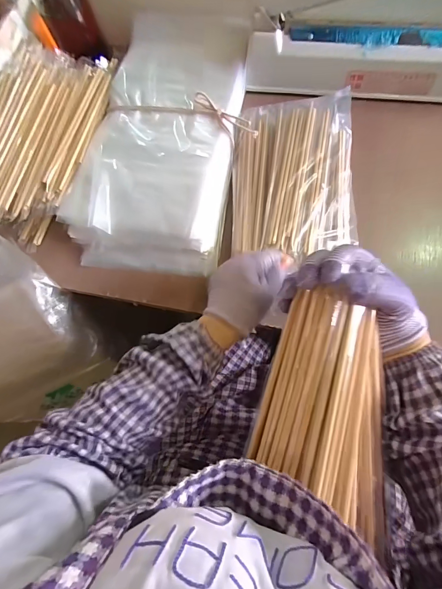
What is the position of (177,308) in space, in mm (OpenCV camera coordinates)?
(-60, 19, 439)

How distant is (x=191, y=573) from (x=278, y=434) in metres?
0.13

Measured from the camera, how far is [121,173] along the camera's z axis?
0.45 m

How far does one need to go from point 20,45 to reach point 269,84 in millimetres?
420

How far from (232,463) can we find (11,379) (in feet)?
1.29

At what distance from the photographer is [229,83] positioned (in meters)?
0.49

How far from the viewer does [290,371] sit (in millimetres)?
277

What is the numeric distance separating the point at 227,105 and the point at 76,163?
24.7cm

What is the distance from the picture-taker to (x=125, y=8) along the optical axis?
1.807 ft

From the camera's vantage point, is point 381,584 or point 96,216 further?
point 96,216

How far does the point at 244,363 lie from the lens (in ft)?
1.49

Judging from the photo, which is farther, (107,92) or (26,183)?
(107,92)

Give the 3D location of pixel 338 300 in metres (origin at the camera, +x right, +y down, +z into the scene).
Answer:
(0.096, 0.005, 0.259)

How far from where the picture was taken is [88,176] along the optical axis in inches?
18.25

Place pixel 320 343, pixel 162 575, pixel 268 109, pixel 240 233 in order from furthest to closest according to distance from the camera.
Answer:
1. pixel 268 109
2. pixel 240 233
3. pixel 320 343
4. pixel 162 575

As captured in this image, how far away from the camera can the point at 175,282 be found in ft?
1.44

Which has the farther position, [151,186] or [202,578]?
[151,186]

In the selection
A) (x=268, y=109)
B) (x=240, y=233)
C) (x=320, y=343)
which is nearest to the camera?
(x=320, y=343)

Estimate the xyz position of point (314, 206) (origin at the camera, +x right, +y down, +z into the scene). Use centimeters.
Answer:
(12.5, -11.8, 41.8)

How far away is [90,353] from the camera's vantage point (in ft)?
1.71

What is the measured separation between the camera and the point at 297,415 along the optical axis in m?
0.27

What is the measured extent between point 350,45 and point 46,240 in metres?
0.54
